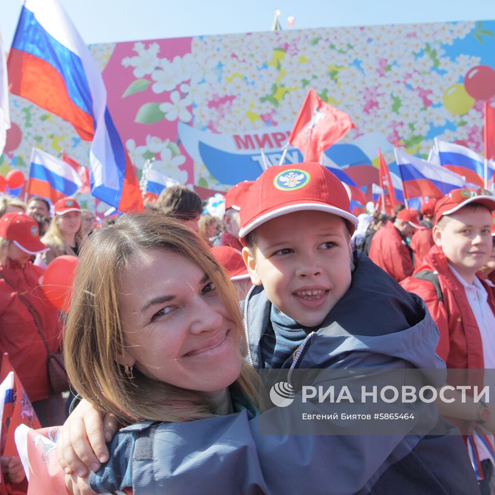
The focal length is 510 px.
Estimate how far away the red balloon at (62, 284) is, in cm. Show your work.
Edges: (71, 255), (61, 311)
Real size ≈ 29.6 cm
Size in the image = sqrt((71 - 61)^2 + (311 - 255)^2) = 57 px
Depth = focal length * real size / size in the image = 510 * 29.6 / 57 = 264.8 cm
